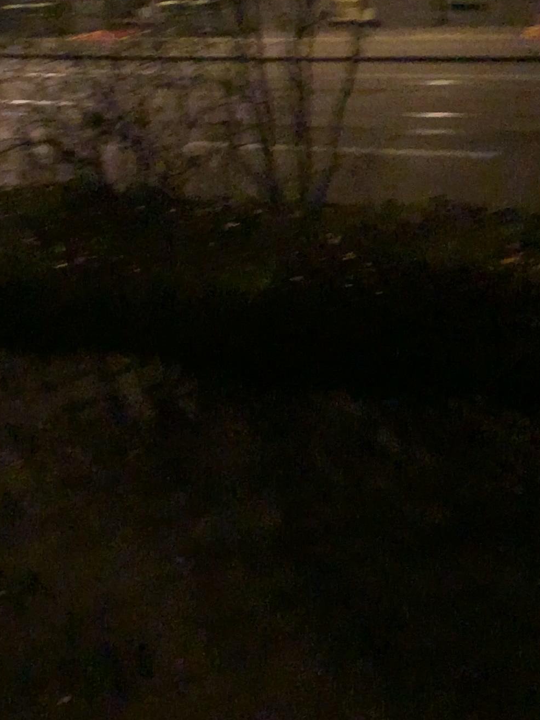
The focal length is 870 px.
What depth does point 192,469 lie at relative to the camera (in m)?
2.85

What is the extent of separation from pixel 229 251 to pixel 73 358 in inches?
36.5

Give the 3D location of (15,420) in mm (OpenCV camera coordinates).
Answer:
(-932, 219, 3184)

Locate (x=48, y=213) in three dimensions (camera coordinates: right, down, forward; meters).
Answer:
(-1.16, -0.76, 4.50)

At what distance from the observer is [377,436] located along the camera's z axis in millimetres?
3016

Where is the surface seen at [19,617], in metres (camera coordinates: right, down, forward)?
(-0.63, 0.64, 2.21)

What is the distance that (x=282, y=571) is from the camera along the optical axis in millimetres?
2368

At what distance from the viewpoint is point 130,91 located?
398cm

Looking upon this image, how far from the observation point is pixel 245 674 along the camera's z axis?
2.03 metres

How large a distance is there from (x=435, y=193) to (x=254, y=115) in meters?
0.95

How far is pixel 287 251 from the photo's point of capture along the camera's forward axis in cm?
414

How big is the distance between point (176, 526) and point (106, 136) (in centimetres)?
215

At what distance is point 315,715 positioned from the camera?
1915 millimetres

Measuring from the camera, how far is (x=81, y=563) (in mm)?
2404

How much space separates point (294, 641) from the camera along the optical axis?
2122 mm
